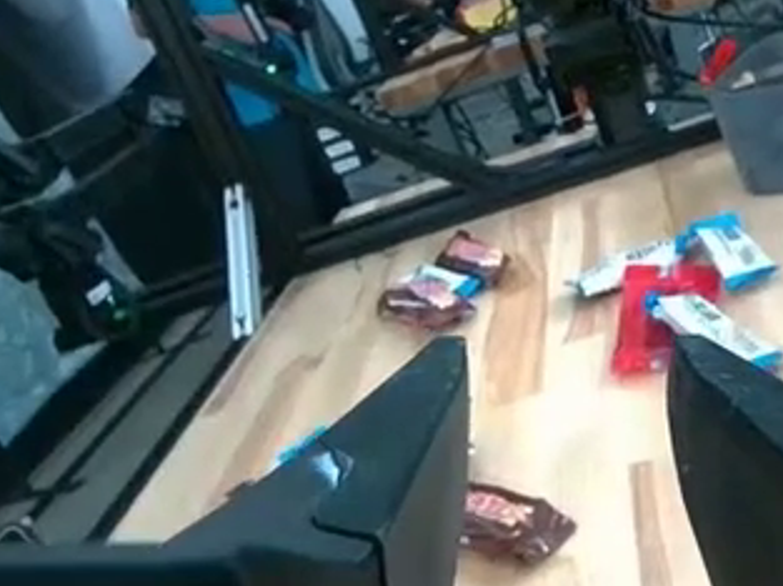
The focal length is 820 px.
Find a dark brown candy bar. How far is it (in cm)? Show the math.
Location: (519, 529)
Opposite edges: (506, 557), (525, 497)
Size in pixels = sqrt((525 - 506)^2 + (557 - 497)^2) = 63 px
True size: about 2.7 cm
Distance from the camera = focal length * true size / size in pixels = 820 * 2.7 / 63 = 35.1 cm
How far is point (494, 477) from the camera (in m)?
0.404
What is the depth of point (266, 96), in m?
0.786
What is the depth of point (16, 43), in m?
3.002
